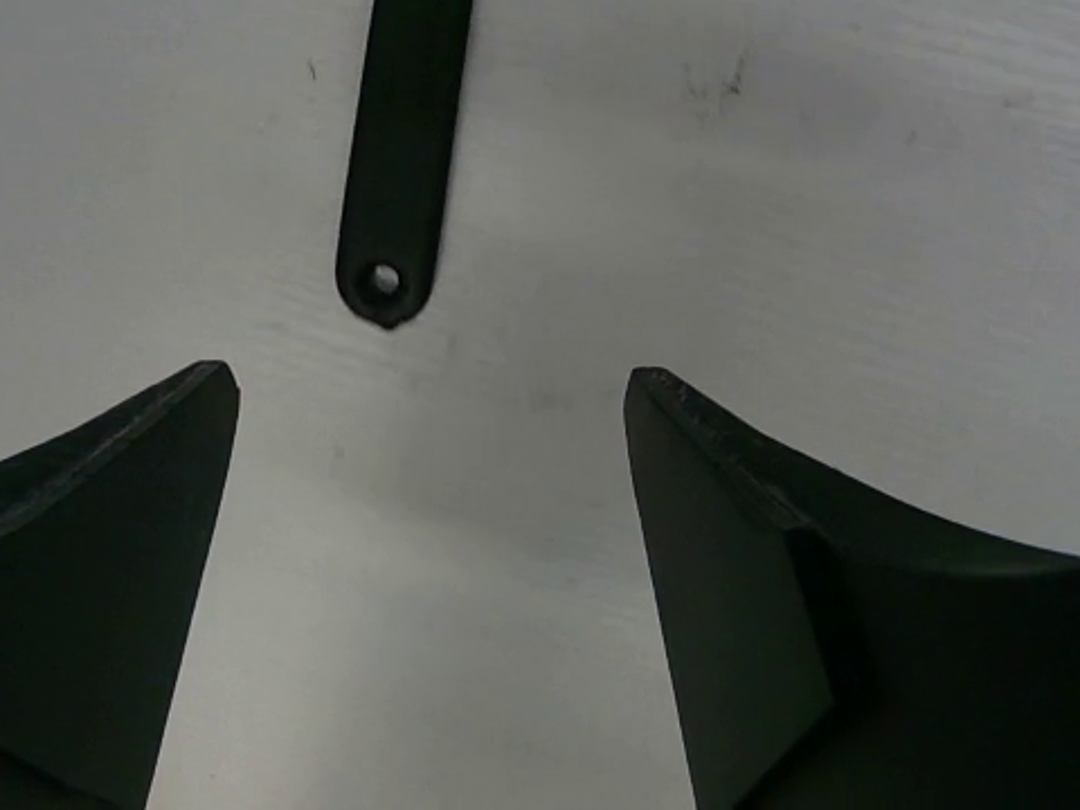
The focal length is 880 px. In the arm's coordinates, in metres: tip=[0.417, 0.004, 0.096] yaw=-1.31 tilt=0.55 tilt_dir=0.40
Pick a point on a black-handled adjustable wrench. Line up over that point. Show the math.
Black-handled adjustable wrench: pixel (415, 46)
Spot straight below the gripper: (466, 253)
Gap right in the image ≈ -0.010 m
Gap up in the image ≈ 0.050 m
Image right, in the arm's axes = (cos(yaw), sin(yaw)) = (cos(-1.31), sin(-1.31)) = (0.258, -0.966)
Image up, in the arm's axes = (-sin(yaw), cos(yaw)) = (0.966, 0.258)
Move = gap right · image right + gap up · image up = -0.010 · (0.258, -0.966) + 0.050 · (0.966, 0.258) = (0.046, 0.023) m
Target = tip + move = (0.417, 0.004) + (0.046, 0.023) = (0.463, 0.027) m
Distance to move = √(0.046² + 0.023²) = 0.051 m
Lined up already (within 0.02 m)? 0.051 ≥ 0.02, so no
